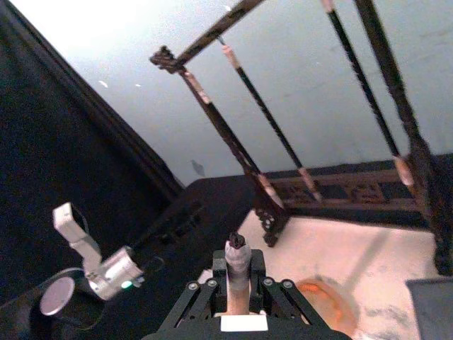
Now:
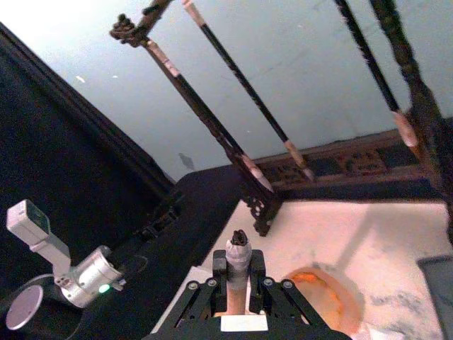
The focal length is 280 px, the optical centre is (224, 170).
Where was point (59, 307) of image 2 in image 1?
[87, 298]
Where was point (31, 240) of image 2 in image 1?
[72, 238]
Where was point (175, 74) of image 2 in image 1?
[206, 102]
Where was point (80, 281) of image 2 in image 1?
[106, 276]
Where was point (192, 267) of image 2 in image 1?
[203, 271]
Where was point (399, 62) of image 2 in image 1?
[401, 119]
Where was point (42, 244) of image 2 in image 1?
[80, 242]
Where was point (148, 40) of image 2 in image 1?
[186, 70]
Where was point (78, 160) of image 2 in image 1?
[95, 160]
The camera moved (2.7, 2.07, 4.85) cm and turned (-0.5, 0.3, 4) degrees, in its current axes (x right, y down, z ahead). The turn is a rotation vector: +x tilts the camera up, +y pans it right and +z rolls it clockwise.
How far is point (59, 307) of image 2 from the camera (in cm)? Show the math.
Match in image 1: (87, 298)
Lens distortion: small
With the camera's turn undone = (87, 298) rotated by (0.5, -0.3, -4) degrees = (95, 305)
Shift in x = 95 - 59 = 36 px
Pixels from centre = 95 - 224 = -129 px
Depth = (focal length × move right - pixels from centre × move ahead) / shift = (280 × 2.7 - (-129) × 4.85) / 36 = (756 - (-625.65)) / 36 = 1381.65 / 36 = 38.4 cm
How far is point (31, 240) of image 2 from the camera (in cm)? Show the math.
Match in image 1: (72, 238)
Lens distortion: small
With the camera's turn undone = (72, 238) rotated by (0.5, -0.3, -4) degrees = (75, 246)
Shift in x = 75 - 31 = 44 px
Pixels from centre = 75 - 224 = -149 px
Depth = (focal length × move right - pixels from centre × move ahead) / shift = (280 × 2.7 - (-149) × 4.85) / 44 = (756 - (-722.65)) / 44 = 1478.65 / 44 = 33.6 cm
